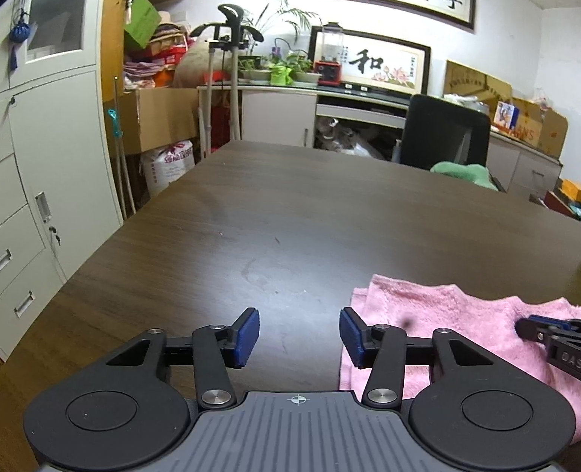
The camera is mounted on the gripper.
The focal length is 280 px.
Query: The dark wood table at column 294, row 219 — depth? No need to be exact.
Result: 33 cm
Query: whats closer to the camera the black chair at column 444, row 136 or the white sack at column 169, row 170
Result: the black chair
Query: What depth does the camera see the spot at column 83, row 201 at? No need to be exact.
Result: 86 cm
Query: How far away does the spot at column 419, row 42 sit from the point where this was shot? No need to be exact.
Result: 148 cm
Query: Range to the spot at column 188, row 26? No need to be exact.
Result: 161 cm
